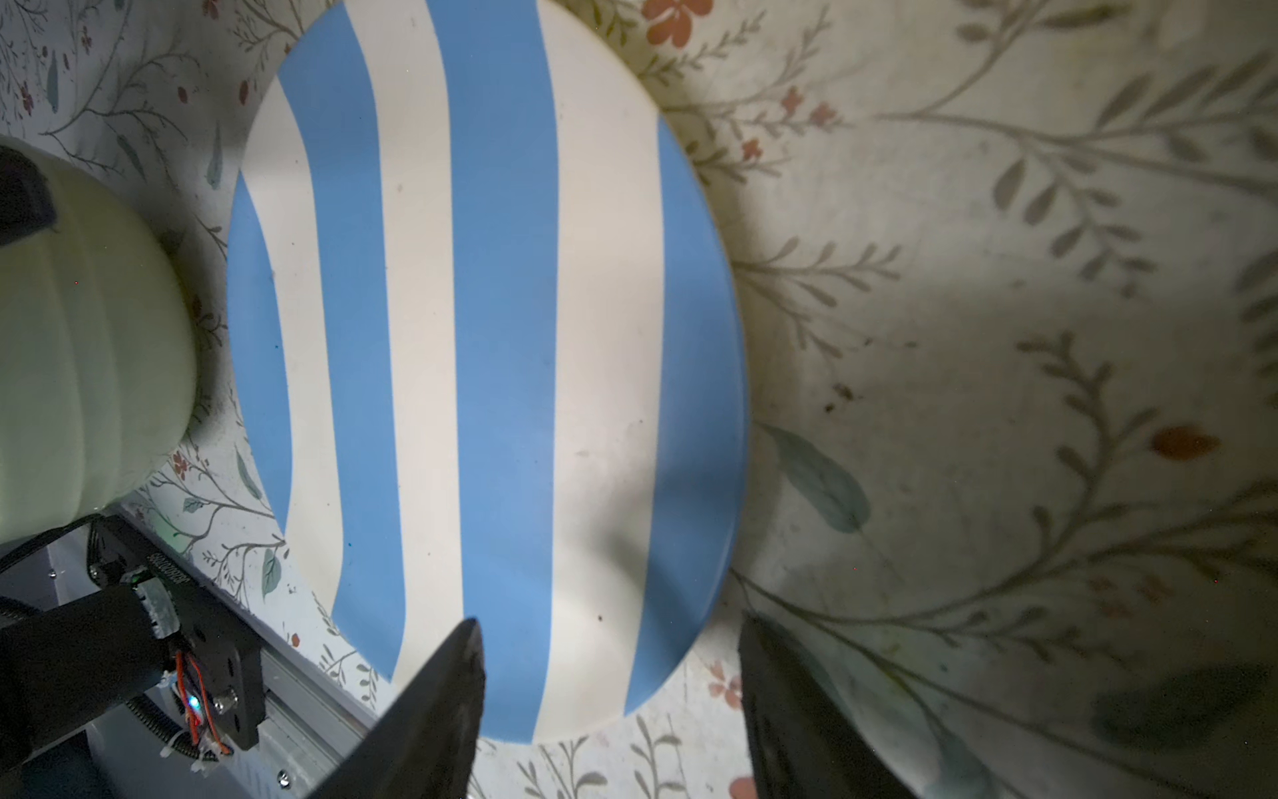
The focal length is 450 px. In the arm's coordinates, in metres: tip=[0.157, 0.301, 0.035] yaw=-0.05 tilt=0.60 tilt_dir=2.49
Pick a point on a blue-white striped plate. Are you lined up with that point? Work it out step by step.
Blue-white striped plate: pixel (486, 325)
Spot straight below the gripper: (644, 604)
Error right in the picture ≈ -0.048 m
Error up in the picture ≈ 0.063 m
Picture right, in the arm's axes = (cos(yaw), sin(yaw)) = (cos(-0.05), sin(-0.05)) = (0.999, -0.050)
Picture up, in the arm's axes = (-sin(yaw), cos(yaw)) = (0.050, 0.999)
Move = error right × picture right + error up × picture up = -0.048 × (0.999, -0.050) + 0.063 × (0.050, 0.999) = (-0.045, 0.065) m
Target = tip + move = (0.157, 0.301) + (-0.045, 0.065) = (0.112, 0.366) m
Distance to move = √((-0.045)² + 0.065²) = 0.079 m
Lined up (within 0.02 m)? 0.079 ≥ 0.02, so no
